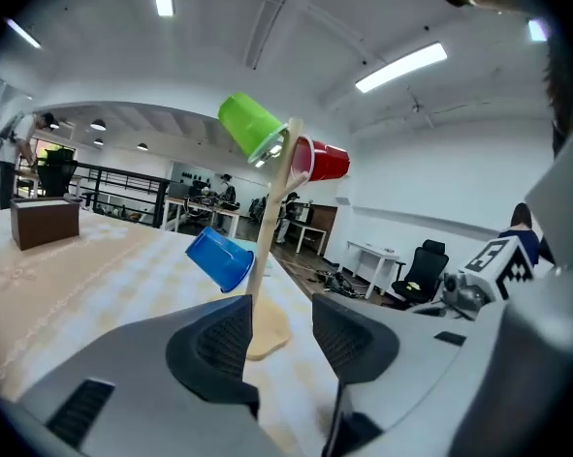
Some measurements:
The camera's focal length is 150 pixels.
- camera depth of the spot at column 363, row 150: 3.4 metres
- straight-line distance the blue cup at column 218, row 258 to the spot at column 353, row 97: 3.7 metres
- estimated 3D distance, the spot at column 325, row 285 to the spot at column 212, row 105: 3.7 metres
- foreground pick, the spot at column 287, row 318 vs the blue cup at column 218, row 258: the blue cup at column 218, row 258
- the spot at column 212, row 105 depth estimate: 2.0 metres
